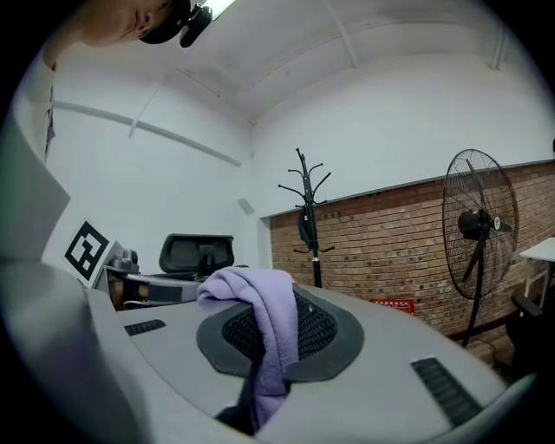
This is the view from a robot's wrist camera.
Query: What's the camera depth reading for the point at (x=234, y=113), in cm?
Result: About 154.2 cm
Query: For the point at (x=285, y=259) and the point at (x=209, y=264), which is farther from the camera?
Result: The point at (x=285, y=259)
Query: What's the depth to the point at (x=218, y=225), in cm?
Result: About 123.5 cm
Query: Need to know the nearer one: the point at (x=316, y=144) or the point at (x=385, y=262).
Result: The point at (x=385, y=262)
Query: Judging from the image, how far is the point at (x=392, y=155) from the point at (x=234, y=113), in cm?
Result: About 204.3 cm
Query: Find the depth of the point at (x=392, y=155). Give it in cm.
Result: About 78.0 cm
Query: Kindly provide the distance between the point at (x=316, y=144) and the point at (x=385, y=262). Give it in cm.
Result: About 124.7 cm
